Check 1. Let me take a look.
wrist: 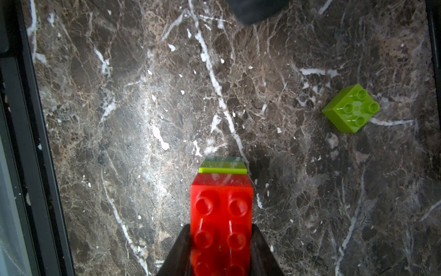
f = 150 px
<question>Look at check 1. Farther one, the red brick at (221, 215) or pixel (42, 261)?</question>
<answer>pixel (42, 261)</answer>
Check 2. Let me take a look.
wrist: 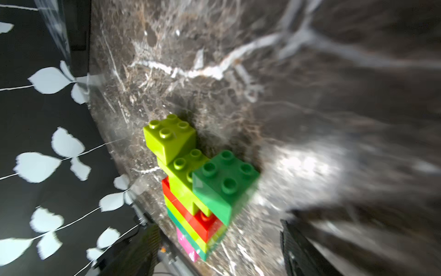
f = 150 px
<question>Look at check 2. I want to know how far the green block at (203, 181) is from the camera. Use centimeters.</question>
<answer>about 9.2 centimetres</answer>
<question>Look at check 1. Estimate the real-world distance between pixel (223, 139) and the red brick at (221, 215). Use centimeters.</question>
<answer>about 10.7 centimetres</answer>
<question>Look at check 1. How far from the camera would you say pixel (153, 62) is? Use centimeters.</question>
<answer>about 17.1 centimetres</answer>
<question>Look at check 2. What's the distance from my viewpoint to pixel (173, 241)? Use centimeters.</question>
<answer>about 38.3 centimetres</answer>
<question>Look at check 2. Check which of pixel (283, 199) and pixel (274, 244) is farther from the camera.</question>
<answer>pixel (274, 244)</answer>
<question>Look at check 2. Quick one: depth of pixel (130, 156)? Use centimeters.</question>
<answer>about 36.4 centimetres</answer>
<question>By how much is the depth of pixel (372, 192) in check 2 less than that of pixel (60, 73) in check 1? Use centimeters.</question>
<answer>11.5 centimetres</answer>
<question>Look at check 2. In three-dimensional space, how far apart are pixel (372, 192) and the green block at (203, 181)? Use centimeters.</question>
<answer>about 7.7 centimetres</answer>
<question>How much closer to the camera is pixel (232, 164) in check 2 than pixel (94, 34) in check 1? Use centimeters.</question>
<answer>7.0 centimetres</answer>
